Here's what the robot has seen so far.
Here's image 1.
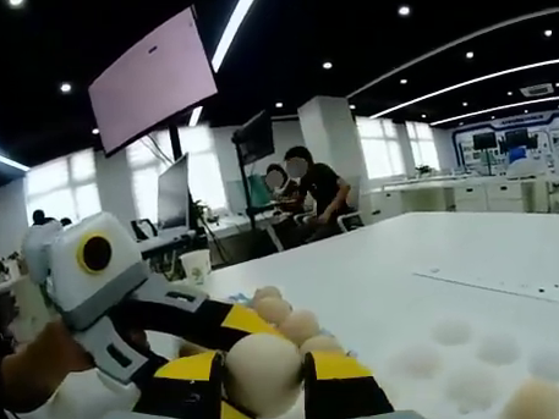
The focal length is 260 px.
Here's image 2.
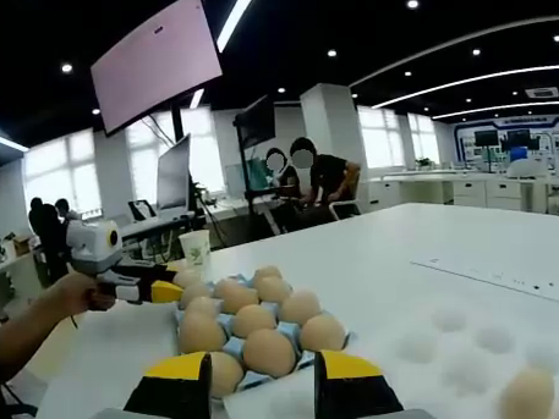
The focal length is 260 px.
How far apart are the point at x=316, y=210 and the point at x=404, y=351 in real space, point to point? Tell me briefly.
Approximately 204.9 cm.
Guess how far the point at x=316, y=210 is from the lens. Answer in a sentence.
That's 219.3 cm.
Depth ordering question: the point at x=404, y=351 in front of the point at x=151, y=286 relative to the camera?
Yes
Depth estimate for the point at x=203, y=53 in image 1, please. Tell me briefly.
Around 65.0 cm.
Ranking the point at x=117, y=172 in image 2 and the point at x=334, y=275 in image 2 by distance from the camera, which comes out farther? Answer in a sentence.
My answer is the point at x=117, y=172 in image 2.
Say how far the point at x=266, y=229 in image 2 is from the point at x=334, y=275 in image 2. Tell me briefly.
Somewhere around 188.3 cm.
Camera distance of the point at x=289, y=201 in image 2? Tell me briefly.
237.2 cm.
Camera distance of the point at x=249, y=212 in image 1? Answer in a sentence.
I'd say 194.5 cm.
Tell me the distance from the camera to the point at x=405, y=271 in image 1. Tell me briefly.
42.0 cm.
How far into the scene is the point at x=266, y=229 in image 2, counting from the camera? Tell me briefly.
Roughly 228.8 cm from the viewpoint.
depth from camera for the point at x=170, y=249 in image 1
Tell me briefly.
Close to 68.4 cm.
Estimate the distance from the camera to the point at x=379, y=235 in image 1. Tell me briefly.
74.0 cm.
